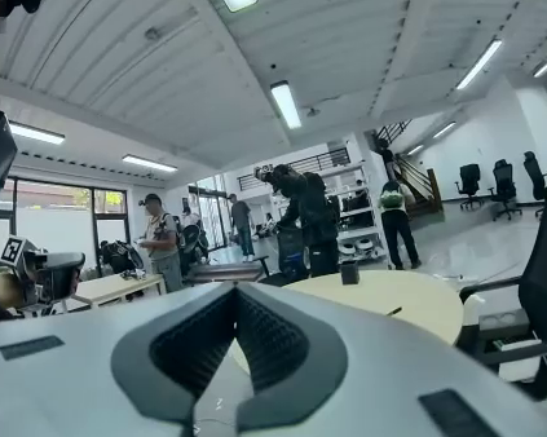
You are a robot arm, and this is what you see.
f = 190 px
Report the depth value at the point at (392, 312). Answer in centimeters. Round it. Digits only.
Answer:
72
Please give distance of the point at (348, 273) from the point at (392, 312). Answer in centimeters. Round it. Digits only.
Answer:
39
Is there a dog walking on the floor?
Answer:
No, there isn't.
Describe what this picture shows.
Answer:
A robot gripper is in the foreground of a bright, open indoor workspace with several people standing around, tables, office chairs, shelves and a staircase.
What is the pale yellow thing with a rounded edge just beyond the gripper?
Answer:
A table
